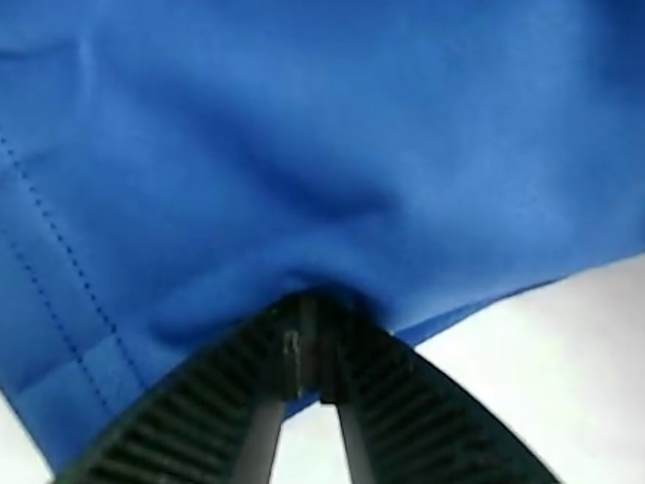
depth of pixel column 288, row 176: 12 centimetres.
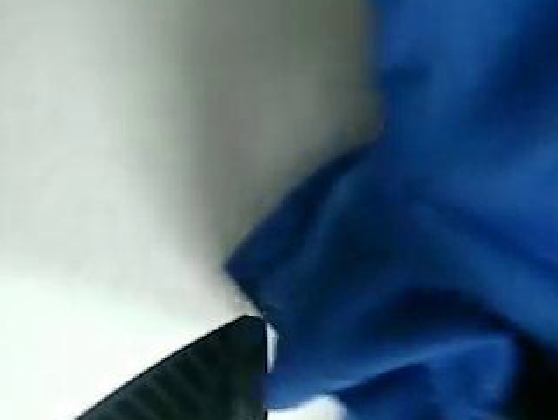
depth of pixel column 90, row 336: 12 centimetres.
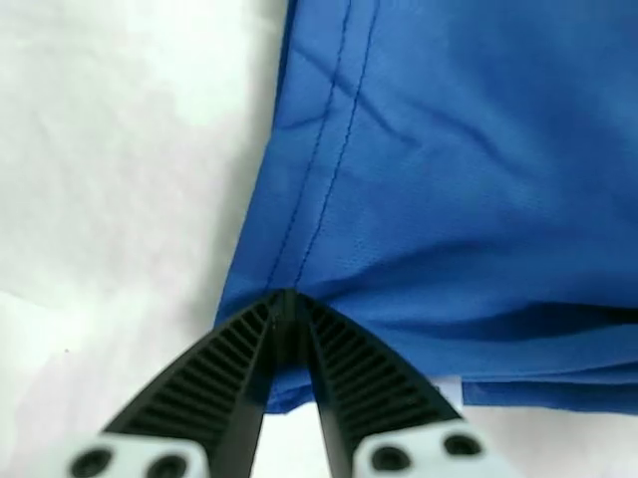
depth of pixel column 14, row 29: 13 centimetres.
